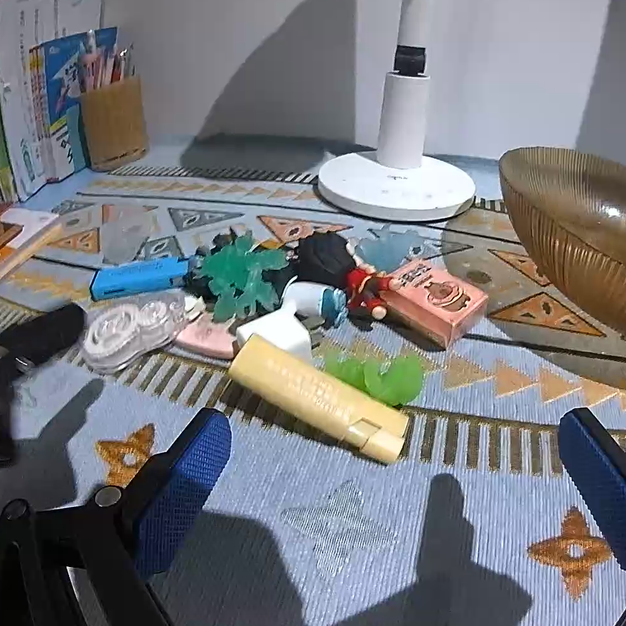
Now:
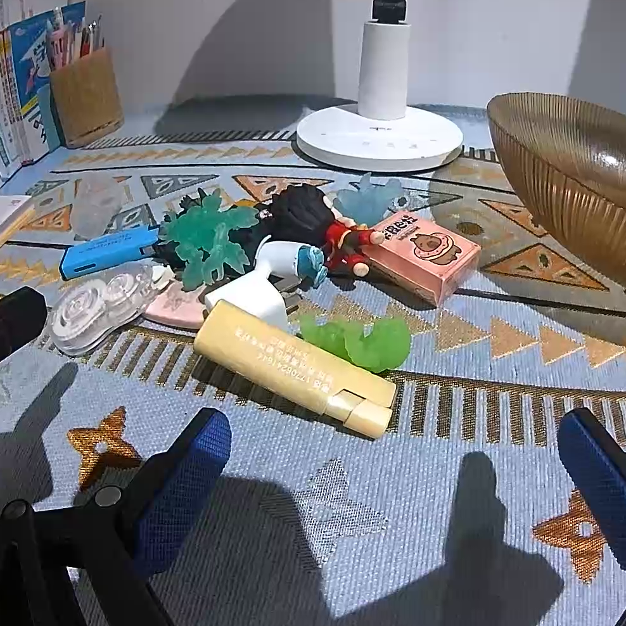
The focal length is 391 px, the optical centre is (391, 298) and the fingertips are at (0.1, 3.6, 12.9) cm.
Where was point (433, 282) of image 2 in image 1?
[443, 326]
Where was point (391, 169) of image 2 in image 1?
[407, 218]
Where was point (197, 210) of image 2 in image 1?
[231, 249]
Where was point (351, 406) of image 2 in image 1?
[368, 434]
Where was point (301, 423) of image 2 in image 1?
[321, 447]
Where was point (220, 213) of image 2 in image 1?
[252, 253]
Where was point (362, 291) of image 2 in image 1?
[379, 332]
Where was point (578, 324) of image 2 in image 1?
[575, 367]
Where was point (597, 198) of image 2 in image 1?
[595, 251]
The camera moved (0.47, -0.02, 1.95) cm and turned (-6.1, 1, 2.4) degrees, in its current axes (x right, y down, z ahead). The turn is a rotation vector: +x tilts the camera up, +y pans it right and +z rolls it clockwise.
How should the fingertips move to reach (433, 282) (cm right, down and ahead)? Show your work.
Match in image 1: (443, 326)
Lens distortion: small
Without the rotation = (443, 326) rotated by (6.1, -1, -2.4) degrees = (436, 282)
Shift in x = 436 − 433 = 3 px, too small to triangulate
Depth by eye ≈ 19.0 cm
Right of the camera = (x − centre x) × depth ÷ focal length = (433 − 391) × 19.0 ÷ 391 = 2.0 cm
Down from the camera = (y − centre y) × depth ÷ focal length = (282 − 298) × 19.0 ÷ 391 = -0.8 cm
From the fingertips = (right, down, depth) − fingertips = (2.0, -0.8, 19.0) − (0.1, 3.6, 12.9) = (1.9, -4.4, 6.1) cm
Between the fingers? no
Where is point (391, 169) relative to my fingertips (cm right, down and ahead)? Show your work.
Match in image 1: (407, 218)
Lens distortion: small
Without the rotation = (407, 218) rotated by (6.1, -1, -2.4) degrees = (396, 173)
Shift in x = 396 − 391 = 5 px, too small to triangulate
Depth by eye ≈ 29.7 cm
Right of the camera ≈ 0.0 cm
Down from the camera ≈ -10.2 cm
From the fingertips = (right, down, depth) − fingertips = (0.0, -10.2, 29.7) − (0.1, 3.6, 12.9) = (-0.1, -13.8, 16.8) cm
Between the fingers? no
